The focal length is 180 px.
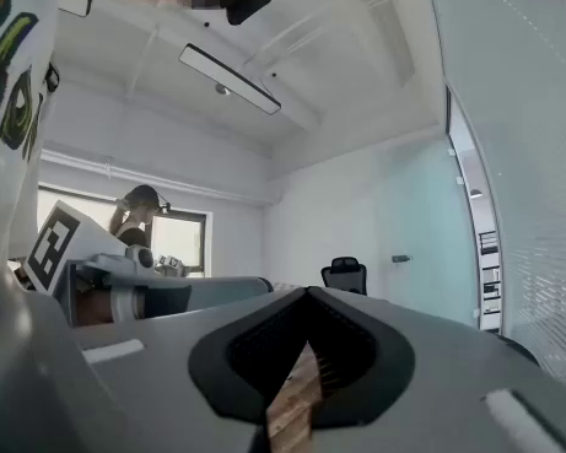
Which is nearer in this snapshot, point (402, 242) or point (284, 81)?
point (402, 242)

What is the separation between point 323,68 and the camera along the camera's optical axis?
75.87 inches

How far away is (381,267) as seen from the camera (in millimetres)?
2048

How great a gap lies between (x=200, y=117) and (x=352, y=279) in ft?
10.963

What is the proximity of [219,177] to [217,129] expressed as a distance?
0.877 m

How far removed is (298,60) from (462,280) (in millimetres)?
3295

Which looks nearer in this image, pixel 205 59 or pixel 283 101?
pixel 205 59

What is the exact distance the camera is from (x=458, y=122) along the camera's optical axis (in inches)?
46.14

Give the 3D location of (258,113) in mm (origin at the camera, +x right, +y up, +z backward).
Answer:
(-458, 1842, -2730)

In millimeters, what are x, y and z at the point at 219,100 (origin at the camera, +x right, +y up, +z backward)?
(-1042, 1874, -2406)

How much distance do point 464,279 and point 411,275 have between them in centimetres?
58.4

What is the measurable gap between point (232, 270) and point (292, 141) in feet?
8.384

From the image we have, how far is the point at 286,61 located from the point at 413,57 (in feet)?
5.612

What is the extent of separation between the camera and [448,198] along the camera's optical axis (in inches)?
59.74

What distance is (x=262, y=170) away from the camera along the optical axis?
3.512m

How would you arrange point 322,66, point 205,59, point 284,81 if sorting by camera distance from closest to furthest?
point 205,59 → point 322,66 → point 284,81

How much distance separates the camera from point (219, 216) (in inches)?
122.96

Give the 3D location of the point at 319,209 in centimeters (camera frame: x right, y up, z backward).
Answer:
(55.0, 25.4, -273.3)

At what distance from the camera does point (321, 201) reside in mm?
2727

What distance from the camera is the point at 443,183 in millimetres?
1546

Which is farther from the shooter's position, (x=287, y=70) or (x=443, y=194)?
(x=287, y=70)

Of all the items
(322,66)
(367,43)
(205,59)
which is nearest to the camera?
(205,59)

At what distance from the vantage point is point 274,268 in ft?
10.981
